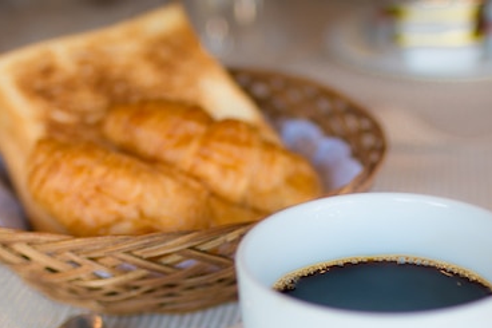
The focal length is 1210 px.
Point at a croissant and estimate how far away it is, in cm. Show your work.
Location: (214, 153)
Opposite edges: (107, 113), (318, 193)
Apparent size = √((318 - 107)² + (193 - 113)²) = 226 px
Actual size ≈ 9.6 cm
Distance = focal length × actual size / apparent size = 1210 × 9.6 / 226 = 51.4 cm
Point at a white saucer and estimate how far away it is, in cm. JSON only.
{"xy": [485, 70], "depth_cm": 73.3}
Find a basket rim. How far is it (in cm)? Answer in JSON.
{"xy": [153, 236], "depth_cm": 43.6}
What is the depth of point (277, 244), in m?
0.391
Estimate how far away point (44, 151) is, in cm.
50.8
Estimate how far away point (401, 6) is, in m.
0.770
